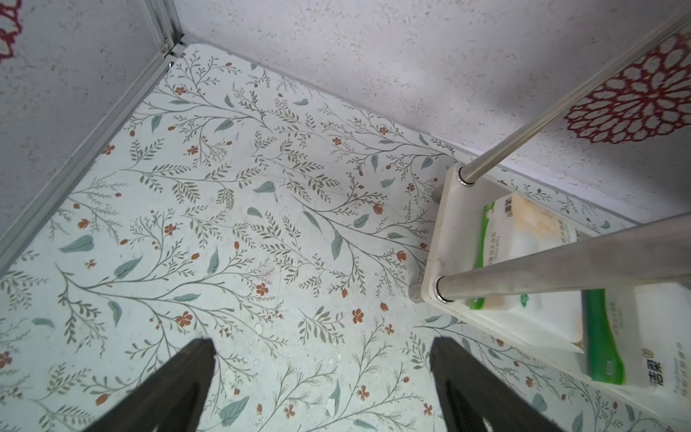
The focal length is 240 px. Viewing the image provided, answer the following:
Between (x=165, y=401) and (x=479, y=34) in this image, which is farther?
(x=479, y=34)

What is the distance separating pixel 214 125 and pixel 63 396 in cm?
33.4

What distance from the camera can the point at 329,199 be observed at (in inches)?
14.19

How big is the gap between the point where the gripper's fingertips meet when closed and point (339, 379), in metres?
0.229

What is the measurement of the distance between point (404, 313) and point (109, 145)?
1.482 ft

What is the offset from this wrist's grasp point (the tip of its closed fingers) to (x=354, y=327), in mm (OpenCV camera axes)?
(32, 84, 210)

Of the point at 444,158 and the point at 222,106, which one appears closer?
the point at 222,106

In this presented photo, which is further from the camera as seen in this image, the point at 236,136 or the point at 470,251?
the point at 236,136

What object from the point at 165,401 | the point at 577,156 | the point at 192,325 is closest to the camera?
the point at 165,401

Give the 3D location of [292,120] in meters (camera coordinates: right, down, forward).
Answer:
(-0.061, -0.144, 0.397)

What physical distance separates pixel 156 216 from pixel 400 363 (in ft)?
1.157

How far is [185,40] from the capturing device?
444mm

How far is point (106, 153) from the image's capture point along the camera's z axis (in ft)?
1.064

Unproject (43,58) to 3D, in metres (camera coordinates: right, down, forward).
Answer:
(-0.348, -0.178, 0.293)

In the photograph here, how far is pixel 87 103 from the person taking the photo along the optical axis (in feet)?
1.179

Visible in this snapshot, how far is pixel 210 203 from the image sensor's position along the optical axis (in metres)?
0.326

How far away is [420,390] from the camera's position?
294 mm

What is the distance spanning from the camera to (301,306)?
0.993ft

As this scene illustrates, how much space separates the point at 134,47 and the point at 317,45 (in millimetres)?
306

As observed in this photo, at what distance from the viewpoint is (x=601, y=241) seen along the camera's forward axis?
14.1 cm

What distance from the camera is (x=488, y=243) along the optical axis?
0.916 ft

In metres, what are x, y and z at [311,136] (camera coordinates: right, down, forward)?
(-0.028, -0.118, 0.394)

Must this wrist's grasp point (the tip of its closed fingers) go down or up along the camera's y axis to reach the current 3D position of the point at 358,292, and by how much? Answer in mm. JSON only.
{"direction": "down", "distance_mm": 47}

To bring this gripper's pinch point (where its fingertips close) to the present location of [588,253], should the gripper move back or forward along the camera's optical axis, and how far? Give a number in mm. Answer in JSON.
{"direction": "forward", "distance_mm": 49}

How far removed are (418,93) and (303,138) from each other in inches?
8.35

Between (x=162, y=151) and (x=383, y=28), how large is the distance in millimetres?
357

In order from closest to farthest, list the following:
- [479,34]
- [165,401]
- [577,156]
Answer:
[165,401] < [479,34] < [577,156]
